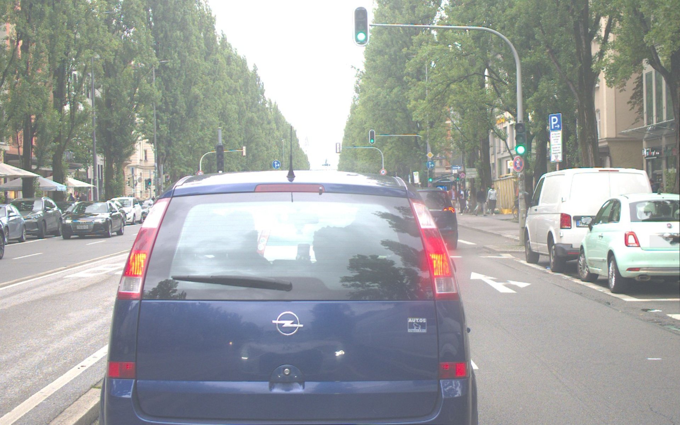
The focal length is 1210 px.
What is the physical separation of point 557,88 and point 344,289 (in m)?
40.5

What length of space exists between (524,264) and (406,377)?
68.3ft

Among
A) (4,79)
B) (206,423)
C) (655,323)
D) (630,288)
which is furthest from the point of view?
(4,79)

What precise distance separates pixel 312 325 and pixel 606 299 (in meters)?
13.2

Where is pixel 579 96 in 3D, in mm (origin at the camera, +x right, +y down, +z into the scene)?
(8933, -4101, 44912)

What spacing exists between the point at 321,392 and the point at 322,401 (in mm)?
42

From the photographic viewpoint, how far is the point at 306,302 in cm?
500

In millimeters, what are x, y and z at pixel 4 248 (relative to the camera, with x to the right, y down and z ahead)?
(-8262, 983, 30083)

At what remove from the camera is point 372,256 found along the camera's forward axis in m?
5.54

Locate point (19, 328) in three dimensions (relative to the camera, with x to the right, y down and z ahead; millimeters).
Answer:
(-3306, 1237, 12593)

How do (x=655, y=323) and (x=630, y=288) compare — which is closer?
(x=655, y=323)

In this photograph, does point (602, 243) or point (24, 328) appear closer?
point (24, 328)

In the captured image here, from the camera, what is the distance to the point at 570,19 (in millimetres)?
50190

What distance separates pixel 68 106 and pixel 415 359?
72.1 meters

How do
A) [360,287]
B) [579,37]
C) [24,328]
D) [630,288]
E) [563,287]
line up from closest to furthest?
[360,287] → [24,328] → [630,288] → [563,287] → [579,37]

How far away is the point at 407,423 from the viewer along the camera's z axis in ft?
16.4

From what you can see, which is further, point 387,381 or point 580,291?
point 580,291

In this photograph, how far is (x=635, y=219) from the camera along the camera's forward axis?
59.4ft

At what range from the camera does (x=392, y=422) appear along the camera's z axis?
495cm

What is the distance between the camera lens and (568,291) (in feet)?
61.3

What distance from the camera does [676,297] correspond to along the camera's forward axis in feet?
58.2

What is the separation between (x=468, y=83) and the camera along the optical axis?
61.3m

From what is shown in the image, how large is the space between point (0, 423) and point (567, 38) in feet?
127
